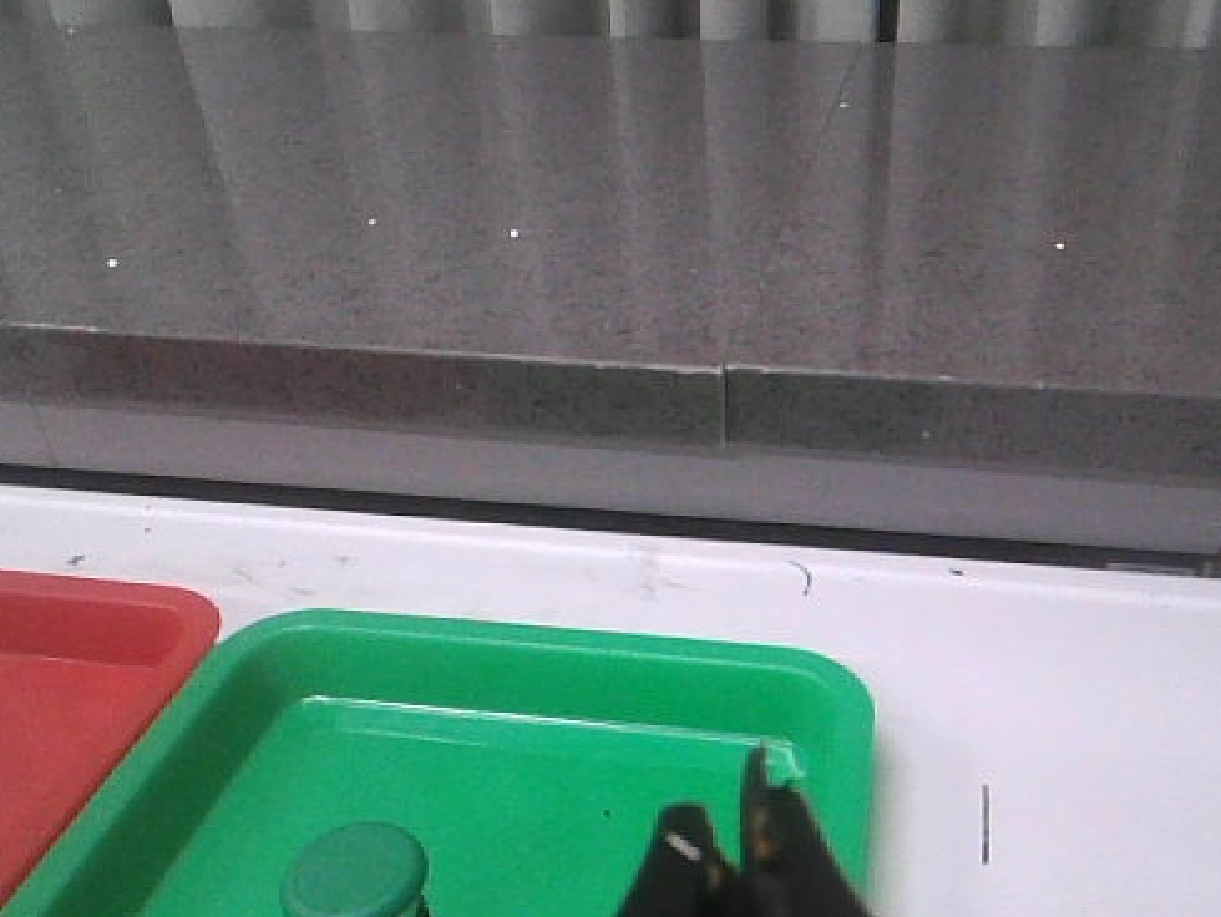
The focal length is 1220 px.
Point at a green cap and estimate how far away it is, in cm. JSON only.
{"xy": [352, 888], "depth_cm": 32.3}
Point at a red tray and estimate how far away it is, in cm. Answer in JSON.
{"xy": [48, 669], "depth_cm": 52.4}
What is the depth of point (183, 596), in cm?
51.5
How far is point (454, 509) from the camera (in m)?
0.640
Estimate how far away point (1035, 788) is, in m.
0.456
